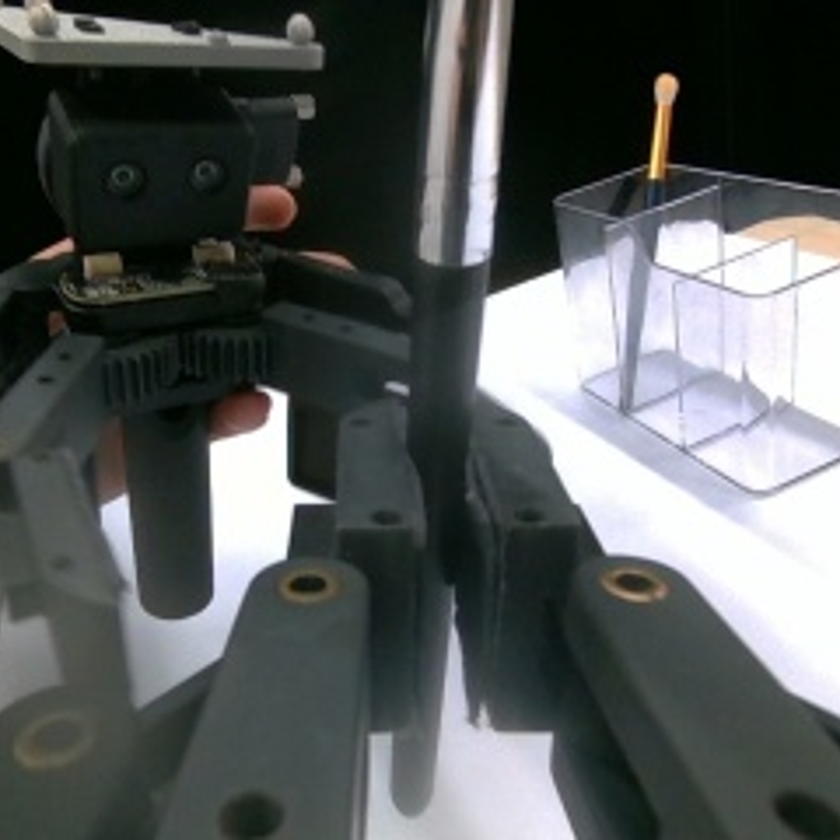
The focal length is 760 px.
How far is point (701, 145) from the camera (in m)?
0.963
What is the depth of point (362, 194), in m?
0.871
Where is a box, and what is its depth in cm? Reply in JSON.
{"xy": [778, 351], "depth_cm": 26.7}
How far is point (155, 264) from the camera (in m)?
0.196
